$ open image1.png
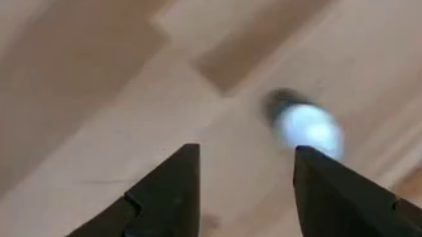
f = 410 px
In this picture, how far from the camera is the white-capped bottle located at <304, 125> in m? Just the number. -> 0.14
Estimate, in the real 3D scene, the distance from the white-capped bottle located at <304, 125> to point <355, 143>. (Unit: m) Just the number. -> 0.05
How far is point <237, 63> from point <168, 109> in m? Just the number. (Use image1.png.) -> 0.03
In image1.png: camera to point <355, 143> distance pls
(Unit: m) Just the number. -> 0.18
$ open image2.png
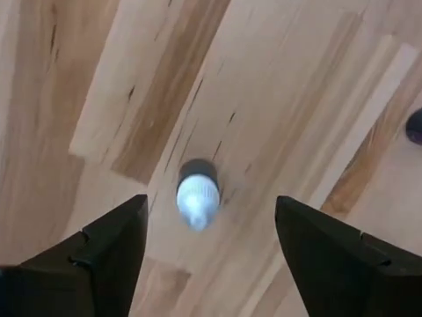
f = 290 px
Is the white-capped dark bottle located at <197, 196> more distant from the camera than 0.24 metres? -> nope
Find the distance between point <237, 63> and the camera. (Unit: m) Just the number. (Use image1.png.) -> 0.16
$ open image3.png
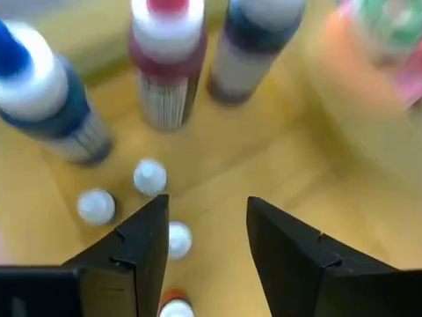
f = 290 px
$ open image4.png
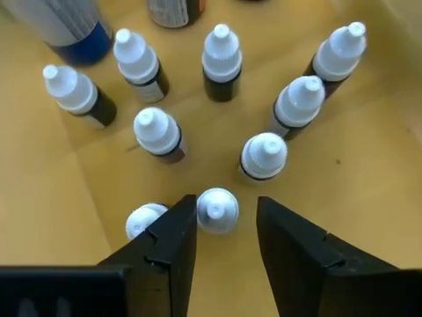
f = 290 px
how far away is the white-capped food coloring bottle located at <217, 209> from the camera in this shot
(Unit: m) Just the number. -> 0.11
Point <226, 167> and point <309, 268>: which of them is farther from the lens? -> point <226, 167>
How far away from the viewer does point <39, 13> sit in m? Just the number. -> 0.12
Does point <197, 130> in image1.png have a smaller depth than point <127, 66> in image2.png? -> nope
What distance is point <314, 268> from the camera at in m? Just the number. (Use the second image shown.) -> 0.08
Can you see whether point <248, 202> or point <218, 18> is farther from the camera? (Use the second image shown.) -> point <248, 202>
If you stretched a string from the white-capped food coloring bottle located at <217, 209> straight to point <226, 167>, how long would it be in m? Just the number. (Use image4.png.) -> 0.05
